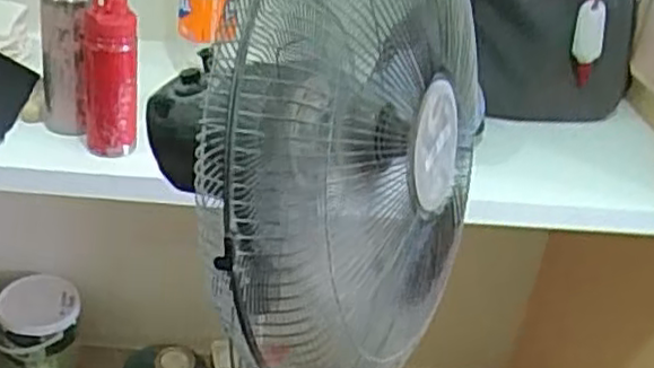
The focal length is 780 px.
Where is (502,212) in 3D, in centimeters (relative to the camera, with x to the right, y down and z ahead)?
(24.3, 3.8, 115.6)

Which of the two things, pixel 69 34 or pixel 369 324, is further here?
pixel 69 34

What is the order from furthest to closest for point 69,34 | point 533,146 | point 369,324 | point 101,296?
point 101,296, point 533,146, point 69,34, point 369,324

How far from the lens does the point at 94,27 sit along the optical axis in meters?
0.975

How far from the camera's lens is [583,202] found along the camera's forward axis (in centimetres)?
117.3

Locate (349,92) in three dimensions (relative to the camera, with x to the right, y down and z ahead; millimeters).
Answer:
(20, -86, 734)

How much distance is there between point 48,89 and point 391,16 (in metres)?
0.572

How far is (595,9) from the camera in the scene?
1.355 m

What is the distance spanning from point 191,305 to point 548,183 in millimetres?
880

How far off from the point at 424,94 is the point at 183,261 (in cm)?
114.6

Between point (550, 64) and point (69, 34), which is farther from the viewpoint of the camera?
point (550, 64)

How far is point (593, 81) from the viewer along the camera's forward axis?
142.6 centimetres

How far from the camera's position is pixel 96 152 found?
106.5 cm

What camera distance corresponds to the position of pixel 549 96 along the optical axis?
4.758ft

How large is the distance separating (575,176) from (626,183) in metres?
0.079

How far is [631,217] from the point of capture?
1.155 m

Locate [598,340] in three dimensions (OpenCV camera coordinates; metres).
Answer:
(0.582, 0.336, 1.839)

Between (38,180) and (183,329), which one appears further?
(183,329)

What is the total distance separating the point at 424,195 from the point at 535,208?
21.68 inches

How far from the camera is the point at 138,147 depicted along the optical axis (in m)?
1.083

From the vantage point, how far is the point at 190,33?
1331 mm

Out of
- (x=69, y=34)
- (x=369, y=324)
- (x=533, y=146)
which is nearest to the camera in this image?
(x=369, y=324)

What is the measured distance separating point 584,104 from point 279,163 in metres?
0.905
